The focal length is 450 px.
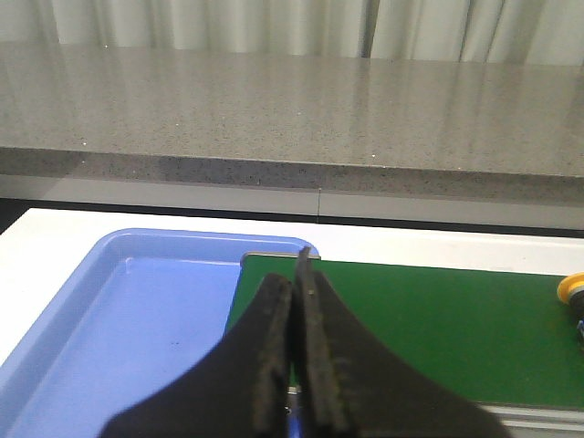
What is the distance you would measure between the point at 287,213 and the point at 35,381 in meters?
0.353

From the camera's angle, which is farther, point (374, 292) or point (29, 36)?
point (29, 36)

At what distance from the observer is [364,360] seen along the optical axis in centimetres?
7.4

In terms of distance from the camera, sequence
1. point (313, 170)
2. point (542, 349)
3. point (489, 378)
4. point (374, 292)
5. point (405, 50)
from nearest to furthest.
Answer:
1. point (489, 378)
2. point (542, 349)
3. point (374, 292)
4. point (313, 170)
5. point (405, 50)

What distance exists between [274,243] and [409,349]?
0.222 m

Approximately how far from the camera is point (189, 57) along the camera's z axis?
103.9 centimetres

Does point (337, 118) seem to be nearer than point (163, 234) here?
No

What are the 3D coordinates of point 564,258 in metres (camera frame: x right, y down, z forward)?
(0.344, 0.076, 0.572)

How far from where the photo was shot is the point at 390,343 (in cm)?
36.1

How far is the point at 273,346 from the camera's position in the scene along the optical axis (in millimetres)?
81

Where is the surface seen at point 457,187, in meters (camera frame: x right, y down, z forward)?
(0.215, -0.015, 0.586)

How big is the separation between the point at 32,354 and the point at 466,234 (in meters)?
0.522

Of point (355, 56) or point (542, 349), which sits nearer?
point (542, 349)

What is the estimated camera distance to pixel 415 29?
40.36 inches

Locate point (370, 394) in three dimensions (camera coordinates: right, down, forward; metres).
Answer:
(0.011, 0.028, 0.065)

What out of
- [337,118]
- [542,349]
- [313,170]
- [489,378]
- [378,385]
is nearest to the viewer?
[378,385]

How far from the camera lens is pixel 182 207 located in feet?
2.087

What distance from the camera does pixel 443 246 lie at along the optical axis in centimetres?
58.9

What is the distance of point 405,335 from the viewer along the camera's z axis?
0.368 meters

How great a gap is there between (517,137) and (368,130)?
8.68 inches

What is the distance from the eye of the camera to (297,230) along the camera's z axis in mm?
615

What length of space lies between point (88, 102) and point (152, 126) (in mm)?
165

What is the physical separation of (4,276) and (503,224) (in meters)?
0.629
